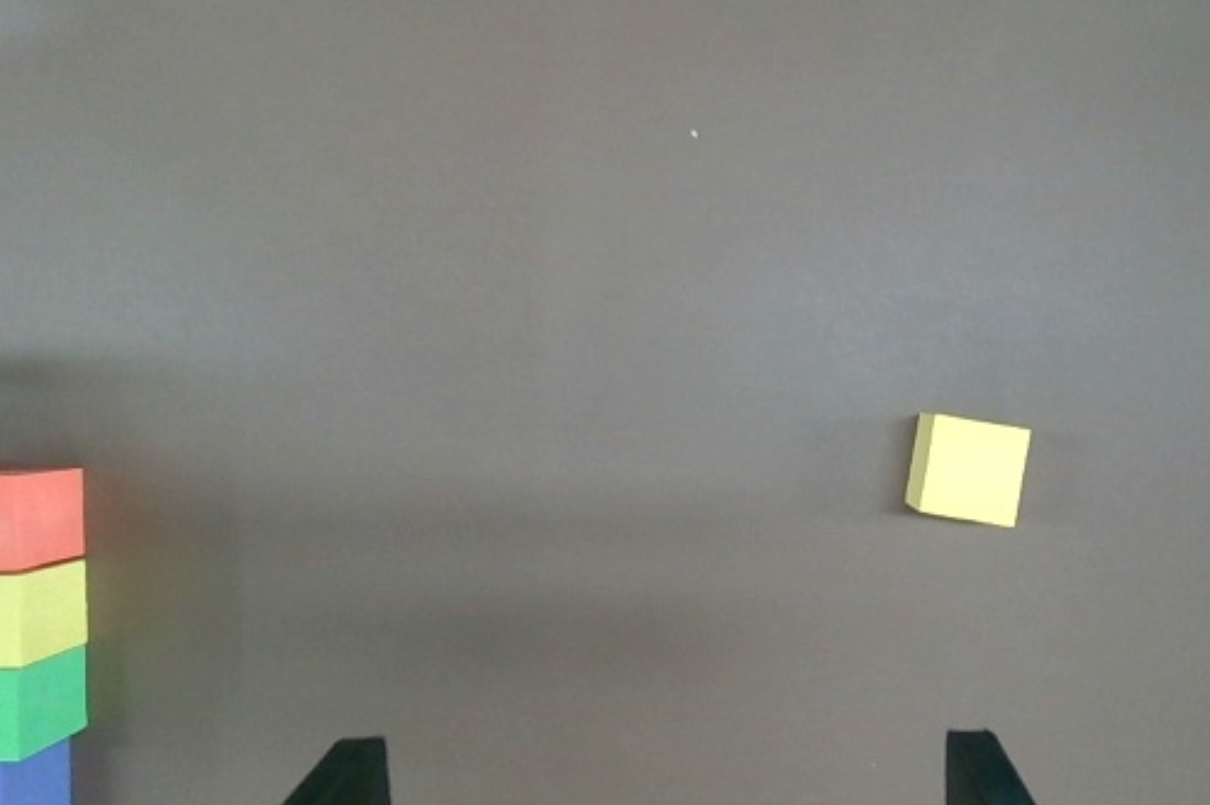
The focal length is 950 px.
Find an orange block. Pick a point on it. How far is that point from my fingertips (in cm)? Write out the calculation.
Where the fingertips would meet: pixel (668, 750), depth ≈ 16.4 cm
Orange block: pixel (10, 523), depth ≈ 60.3 cm
Ahead = object depth - fingertip depth = 60.3 - 16.4 = 43.9 cm
Right of the fingertips ≈ -45.3 cm
Down from the fingertips ≈ 1.6 cm
Total distance = √(ahead² + right² + down²) = √(43.9² + (-45.3)² + 1.6²) = 63.1 cm
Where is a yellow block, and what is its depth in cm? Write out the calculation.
Position in the image: (964, 469)
Edge pixels: (914, 460), (1022, 478)
Size in pixels = √((1022 - 914)² + (478 - 460)²) = 109 px
Real size ≈ 6.7 cm
Depth = focal length × real size / size in pixels = 950 × 6.7 / 109 = 58.4 cm
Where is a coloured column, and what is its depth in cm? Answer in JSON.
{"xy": [18, 635], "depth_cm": 60.4}
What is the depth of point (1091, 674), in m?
0.64
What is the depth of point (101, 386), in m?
0.67
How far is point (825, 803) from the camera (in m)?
0.65
